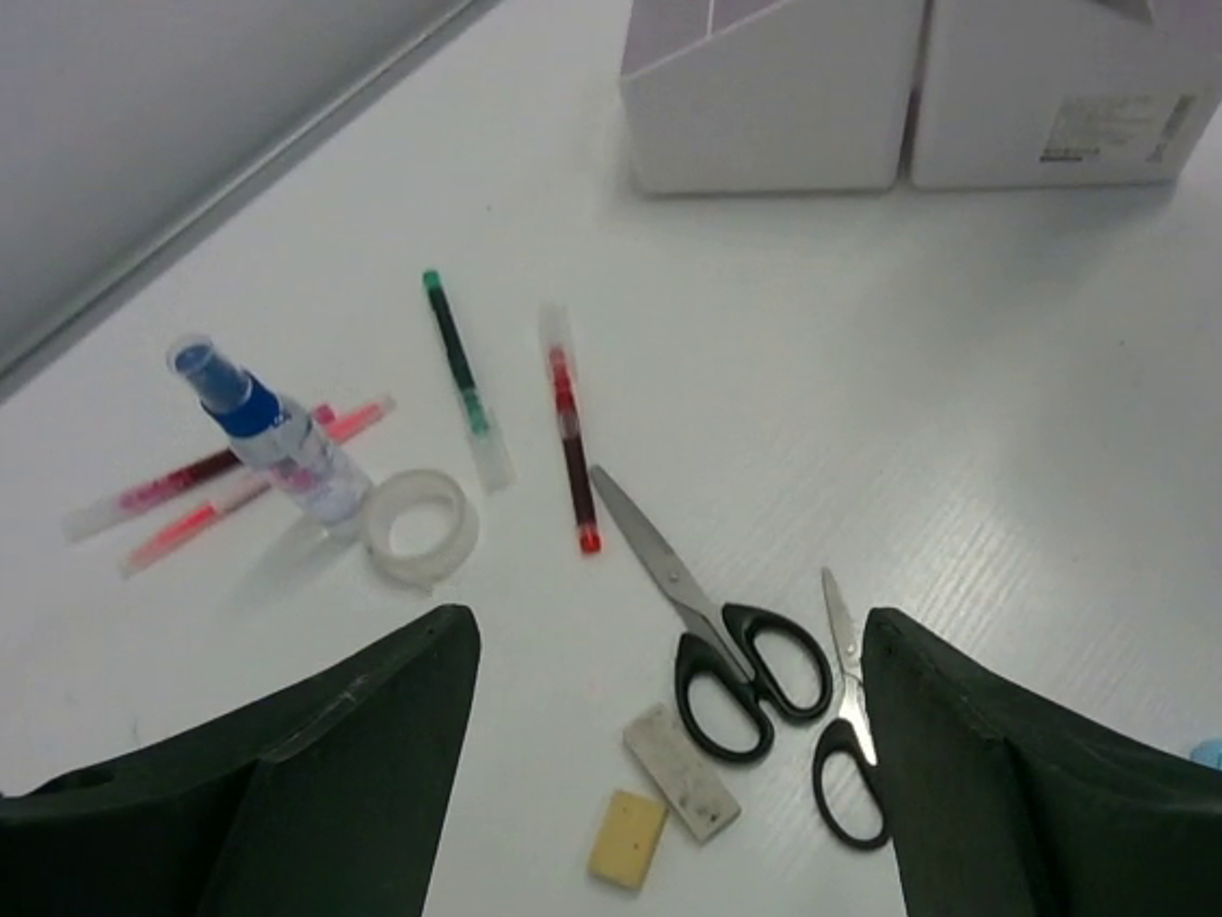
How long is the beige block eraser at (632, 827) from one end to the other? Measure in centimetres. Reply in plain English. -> I'd put the beige block eraser at (632, 827) at 3.1 cm.
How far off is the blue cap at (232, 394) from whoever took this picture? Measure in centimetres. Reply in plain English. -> Roughly 30.7 cm from the viewpoint.
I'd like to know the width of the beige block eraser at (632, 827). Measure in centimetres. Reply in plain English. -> Approximately 2.2 cm.
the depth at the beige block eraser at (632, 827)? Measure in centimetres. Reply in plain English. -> Estimated at 32.4 cm.
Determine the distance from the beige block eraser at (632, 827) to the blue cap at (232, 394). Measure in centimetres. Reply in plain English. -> ~21.9 cm
